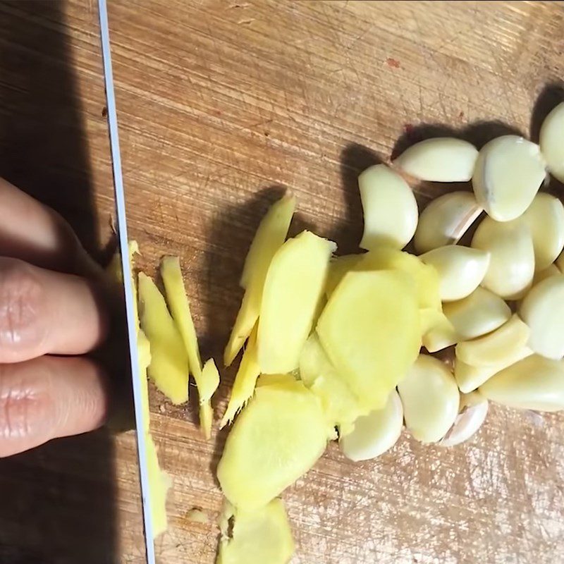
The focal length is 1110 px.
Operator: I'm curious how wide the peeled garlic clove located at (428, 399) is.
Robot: 1.4 cm
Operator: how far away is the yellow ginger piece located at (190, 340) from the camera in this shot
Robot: 25.7 cm
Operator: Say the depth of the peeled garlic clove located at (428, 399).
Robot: 26.5 cm
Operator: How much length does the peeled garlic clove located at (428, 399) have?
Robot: 2.1 cm
